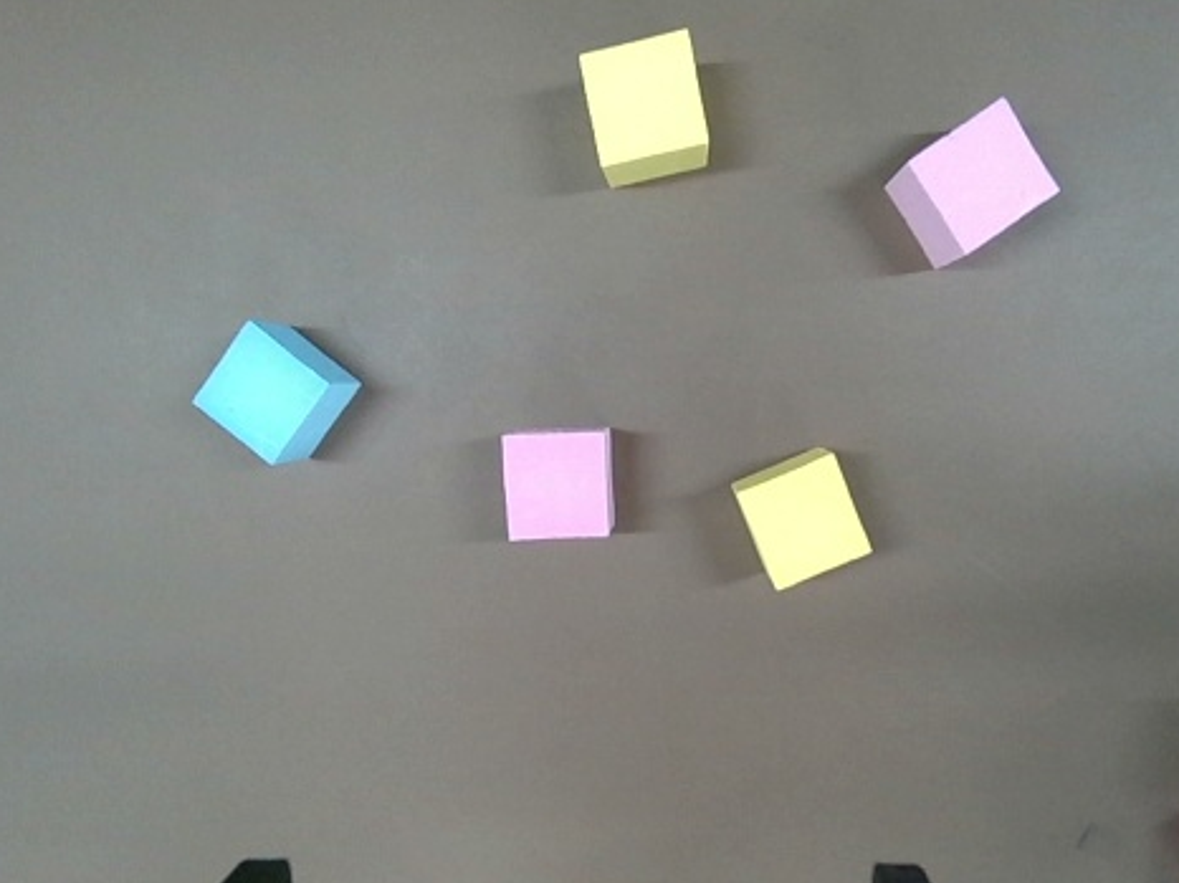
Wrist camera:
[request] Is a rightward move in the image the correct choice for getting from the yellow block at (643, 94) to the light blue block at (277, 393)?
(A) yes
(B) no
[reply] (B)
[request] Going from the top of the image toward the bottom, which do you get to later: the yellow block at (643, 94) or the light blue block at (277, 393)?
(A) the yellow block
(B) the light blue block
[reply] (B)
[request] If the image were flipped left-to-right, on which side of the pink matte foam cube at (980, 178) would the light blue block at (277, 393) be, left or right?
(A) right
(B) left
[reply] (A)
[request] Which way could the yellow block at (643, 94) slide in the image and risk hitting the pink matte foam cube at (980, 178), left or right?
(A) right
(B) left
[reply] (A)
